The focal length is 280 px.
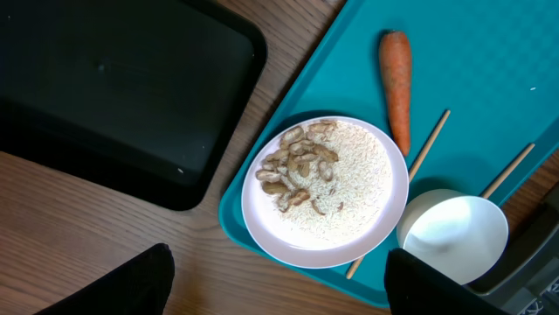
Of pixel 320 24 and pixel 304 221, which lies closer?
pixel 320 24

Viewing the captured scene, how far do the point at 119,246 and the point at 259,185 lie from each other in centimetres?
18.2

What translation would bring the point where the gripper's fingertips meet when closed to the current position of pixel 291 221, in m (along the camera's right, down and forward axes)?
(0.013, 0.040, 0.232)

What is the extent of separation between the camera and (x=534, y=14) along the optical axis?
0.285 m

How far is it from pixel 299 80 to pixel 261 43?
1.91 inches

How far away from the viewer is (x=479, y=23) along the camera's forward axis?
11.09 inches

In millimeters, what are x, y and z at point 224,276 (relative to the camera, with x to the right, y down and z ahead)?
(-71, 152, 362)

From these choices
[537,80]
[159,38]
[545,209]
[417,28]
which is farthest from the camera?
[545,209]

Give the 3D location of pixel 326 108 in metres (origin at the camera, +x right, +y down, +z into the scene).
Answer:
(0.047, -0.052, 0.295)

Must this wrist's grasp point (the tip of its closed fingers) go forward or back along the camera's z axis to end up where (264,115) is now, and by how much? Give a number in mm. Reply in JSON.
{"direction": "forward", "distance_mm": 198}

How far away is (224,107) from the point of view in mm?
282

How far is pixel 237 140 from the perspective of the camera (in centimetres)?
30.0

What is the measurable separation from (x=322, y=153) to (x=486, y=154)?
207 millimetres

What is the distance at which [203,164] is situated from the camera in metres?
0.302

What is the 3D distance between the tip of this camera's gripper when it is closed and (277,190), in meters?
0.211

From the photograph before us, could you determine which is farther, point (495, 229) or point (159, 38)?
point (495, 229)

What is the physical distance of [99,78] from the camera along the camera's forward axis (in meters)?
0.261

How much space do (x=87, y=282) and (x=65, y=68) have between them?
249 millimetres

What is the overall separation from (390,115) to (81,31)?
0.982 ft

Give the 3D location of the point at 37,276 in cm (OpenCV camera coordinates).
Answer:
(-28.5, 13.9, 33.0)

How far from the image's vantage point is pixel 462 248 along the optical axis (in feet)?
1.143

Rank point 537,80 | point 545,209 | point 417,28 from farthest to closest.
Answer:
point 545,209, point 537,80, point 417,28

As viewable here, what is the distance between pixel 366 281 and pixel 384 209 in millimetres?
120

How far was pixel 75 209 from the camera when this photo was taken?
30.6 cm

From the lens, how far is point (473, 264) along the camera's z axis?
1.114 ft

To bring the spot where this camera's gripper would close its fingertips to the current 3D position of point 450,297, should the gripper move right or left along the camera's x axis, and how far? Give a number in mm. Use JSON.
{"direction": "right", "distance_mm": 38}

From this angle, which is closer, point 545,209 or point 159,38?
point 159,38
